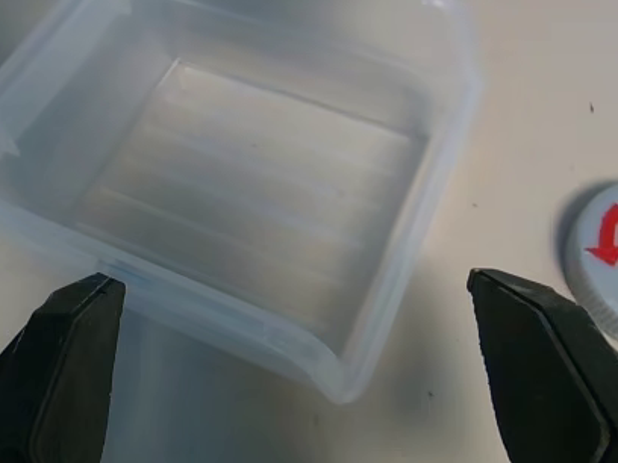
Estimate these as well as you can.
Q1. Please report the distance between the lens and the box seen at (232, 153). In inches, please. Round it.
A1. ~6 inches

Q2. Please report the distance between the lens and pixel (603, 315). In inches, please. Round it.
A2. ~5 inches

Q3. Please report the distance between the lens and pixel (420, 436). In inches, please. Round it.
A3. ~5 inches

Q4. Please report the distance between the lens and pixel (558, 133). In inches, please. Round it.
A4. ~6 inches

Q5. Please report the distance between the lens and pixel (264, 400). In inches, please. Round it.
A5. ~5 inches

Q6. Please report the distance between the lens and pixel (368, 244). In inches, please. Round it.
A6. ~6 inches

